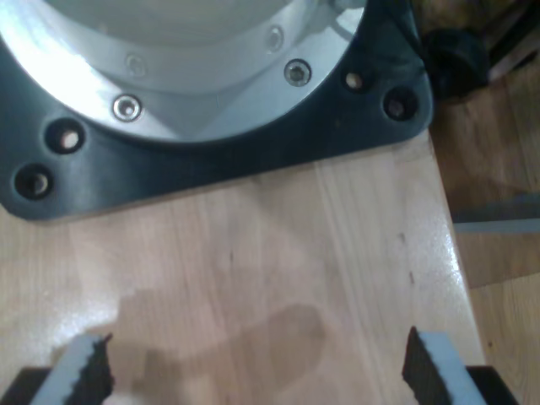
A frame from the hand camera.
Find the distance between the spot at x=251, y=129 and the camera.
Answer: 15.5cm
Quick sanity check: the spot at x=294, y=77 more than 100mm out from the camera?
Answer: yes
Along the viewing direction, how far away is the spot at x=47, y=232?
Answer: 17.2cm
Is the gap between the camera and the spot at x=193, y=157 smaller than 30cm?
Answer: yes
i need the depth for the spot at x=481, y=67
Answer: 17.8cm
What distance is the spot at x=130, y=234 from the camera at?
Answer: 17.5cm
